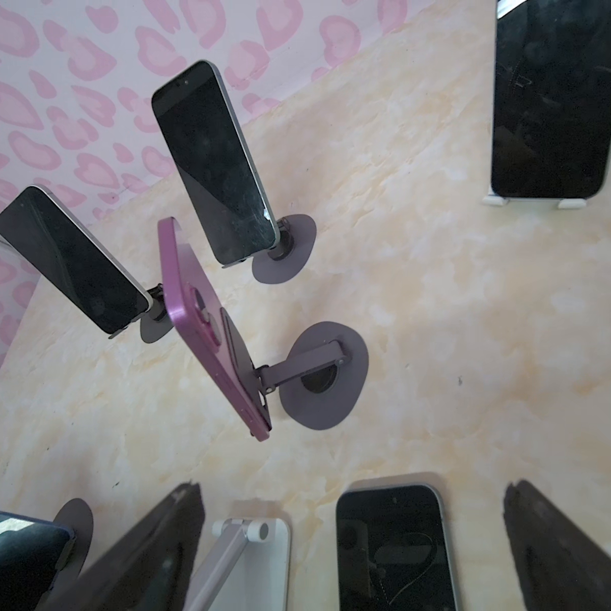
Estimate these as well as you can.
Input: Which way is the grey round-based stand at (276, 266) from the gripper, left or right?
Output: The answer is left.
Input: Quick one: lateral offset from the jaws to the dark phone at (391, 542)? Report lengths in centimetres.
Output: 2.7 centimetres to the right.
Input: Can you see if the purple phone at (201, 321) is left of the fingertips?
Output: Yep
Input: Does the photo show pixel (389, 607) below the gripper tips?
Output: Yep.
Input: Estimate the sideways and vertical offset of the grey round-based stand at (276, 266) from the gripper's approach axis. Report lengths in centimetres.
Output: You'd move 7.5 centimetres to the left and 4.2 centimetres down.
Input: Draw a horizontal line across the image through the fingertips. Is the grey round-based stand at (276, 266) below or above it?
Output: In the image, the grey round-based stand at (276, 266) is above the fingertips.
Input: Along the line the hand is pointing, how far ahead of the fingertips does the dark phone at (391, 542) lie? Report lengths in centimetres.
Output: 6.1 centimetres in the pointing direction.
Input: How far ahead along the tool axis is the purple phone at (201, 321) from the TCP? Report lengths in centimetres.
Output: Approximately 7.3 centimetres.
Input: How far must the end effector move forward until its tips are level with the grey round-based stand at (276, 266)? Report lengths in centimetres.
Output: Looks like 28.6 centimetres.
